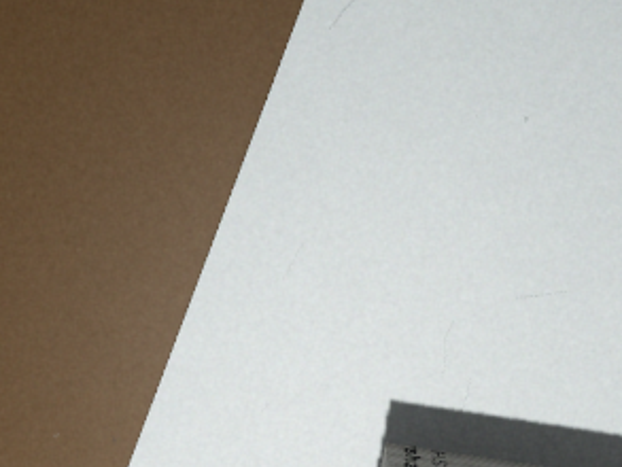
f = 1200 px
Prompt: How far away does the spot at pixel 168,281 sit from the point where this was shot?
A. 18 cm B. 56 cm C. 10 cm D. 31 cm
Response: D

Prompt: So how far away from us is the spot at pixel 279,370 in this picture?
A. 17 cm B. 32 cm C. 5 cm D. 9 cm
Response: B

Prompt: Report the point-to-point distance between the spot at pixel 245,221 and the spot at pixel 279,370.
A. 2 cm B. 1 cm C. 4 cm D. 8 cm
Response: C

